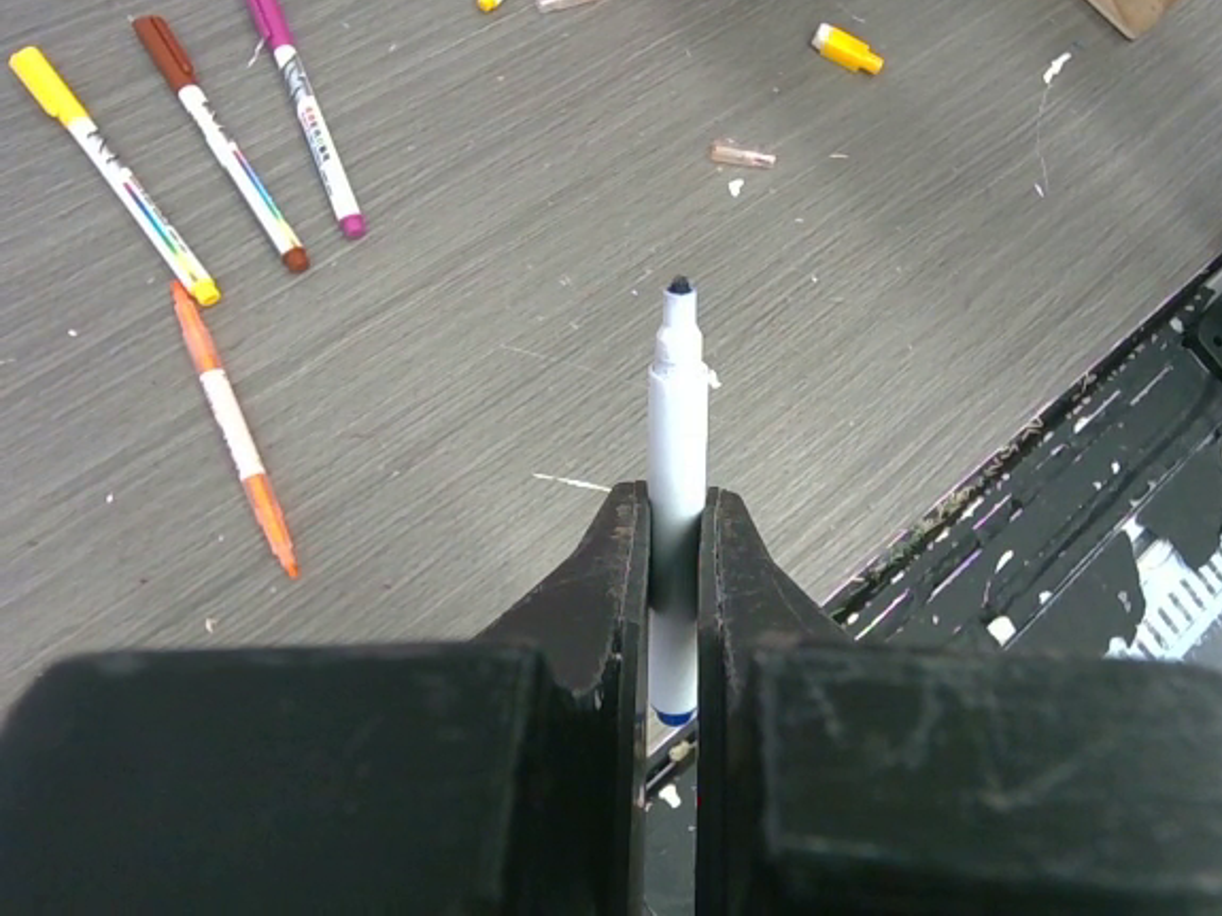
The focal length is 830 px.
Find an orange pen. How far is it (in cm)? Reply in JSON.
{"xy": [219, 394], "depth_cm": 34.2}
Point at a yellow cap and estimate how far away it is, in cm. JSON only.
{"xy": [35, 66], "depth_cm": 35.7}
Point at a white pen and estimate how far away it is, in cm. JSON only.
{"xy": [676, 375], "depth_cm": 12.0}
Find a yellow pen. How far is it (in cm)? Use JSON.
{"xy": [107, 162], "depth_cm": 35.6}
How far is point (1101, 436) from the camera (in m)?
0.444
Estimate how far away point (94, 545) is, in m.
0.324
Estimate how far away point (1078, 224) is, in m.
0.479
